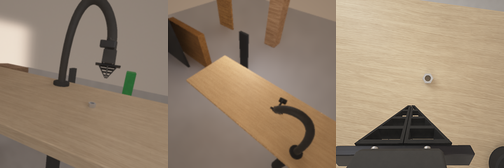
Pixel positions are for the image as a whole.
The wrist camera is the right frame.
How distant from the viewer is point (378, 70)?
217 mm

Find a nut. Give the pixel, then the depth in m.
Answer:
(428, 75), 0.204 m

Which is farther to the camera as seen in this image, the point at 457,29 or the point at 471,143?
the point at 457,29

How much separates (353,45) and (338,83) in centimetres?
11.9

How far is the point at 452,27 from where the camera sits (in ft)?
0.732

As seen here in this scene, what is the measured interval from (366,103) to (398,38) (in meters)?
0.212

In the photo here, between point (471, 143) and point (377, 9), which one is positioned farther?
point (377, 9)

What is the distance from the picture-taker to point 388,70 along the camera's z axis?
21.6 cm

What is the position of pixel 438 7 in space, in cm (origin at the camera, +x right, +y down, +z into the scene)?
(5.6, -23.3, 22.8)

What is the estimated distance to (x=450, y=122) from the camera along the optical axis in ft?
0.670

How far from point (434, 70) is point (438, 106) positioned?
0.102m

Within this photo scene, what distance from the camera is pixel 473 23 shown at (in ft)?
0.731

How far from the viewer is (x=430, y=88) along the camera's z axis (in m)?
0.211

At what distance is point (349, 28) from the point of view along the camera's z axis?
0.227 m

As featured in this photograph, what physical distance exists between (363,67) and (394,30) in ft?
0.473

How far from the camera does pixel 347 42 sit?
224 millimetres

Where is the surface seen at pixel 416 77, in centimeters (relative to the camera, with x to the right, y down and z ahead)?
(-0.9, -1.8, 21.4)
